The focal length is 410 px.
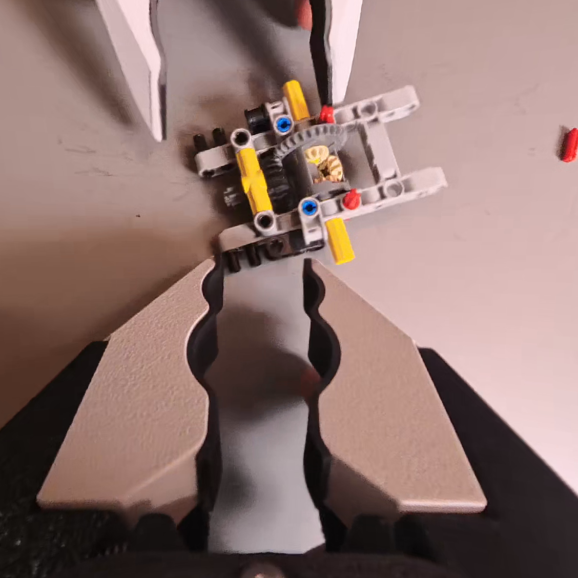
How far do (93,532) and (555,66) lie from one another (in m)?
0.251

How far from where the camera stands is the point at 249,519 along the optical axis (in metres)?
0.144

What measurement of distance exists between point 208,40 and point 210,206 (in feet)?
0.253

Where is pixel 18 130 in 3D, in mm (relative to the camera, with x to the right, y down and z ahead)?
(-110, -64, 162)

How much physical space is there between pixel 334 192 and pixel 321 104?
0.127 feet

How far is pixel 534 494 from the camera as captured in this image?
0.066m

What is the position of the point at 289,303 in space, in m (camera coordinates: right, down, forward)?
(-0.001, 0.005, 0.162)

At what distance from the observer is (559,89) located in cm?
20.0

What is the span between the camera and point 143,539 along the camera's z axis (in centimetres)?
5.6

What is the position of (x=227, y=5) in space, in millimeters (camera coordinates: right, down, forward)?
(-29, -127, 187)

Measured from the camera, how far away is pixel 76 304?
151mm

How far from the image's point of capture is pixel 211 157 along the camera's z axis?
0.160m

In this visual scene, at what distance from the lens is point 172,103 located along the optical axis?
0.570 ft

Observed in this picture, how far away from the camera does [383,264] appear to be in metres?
0.171

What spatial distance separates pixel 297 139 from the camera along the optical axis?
0.150 m
